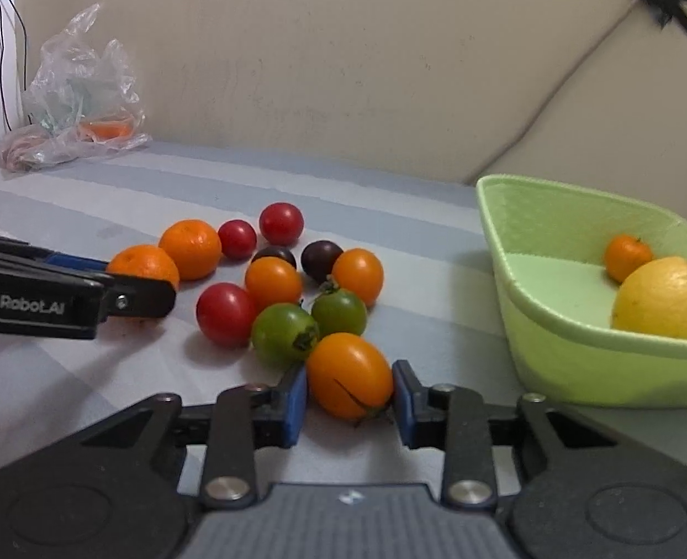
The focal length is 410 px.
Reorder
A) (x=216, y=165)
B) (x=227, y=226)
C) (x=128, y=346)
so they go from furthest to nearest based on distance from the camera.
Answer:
(x=216, y=165), (x=227, y=226), (x=128, y=346)

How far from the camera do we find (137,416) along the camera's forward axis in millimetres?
79

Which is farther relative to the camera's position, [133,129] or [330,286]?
[133,129]

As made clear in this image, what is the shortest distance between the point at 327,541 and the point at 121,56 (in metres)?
0.627

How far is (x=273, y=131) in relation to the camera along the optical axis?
0.483m

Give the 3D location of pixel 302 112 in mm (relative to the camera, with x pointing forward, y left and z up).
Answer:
(457, 48, 195)

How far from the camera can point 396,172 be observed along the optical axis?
17.89 inches

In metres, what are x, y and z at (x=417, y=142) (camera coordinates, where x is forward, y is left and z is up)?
(0.428, -0.080, 0.148)

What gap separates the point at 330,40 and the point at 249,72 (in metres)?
0.113

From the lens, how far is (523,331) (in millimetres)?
150

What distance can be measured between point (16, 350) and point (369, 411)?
19.5cm

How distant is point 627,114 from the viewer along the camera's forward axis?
32.1 cm

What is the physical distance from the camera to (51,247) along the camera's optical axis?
0.266 meters

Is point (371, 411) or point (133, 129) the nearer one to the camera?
point (371, 411)

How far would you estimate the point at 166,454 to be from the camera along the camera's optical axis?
7.2 cm

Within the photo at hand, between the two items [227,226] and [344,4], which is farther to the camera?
[344,4]

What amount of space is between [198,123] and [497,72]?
385 millimetres

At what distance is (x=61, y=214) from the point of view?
12.54 inches

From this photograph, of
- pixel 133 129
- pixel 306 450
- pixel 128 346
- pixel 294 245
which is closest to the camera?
pixel 306 450

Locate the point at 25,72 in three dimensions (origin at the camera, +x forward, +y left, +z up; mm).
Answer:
(591, 668, 430)

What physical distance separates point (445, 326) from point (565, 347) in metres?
0.081

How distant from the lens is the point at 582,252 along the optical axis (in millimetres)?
264

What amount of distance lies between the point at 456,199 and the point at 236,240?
221mm
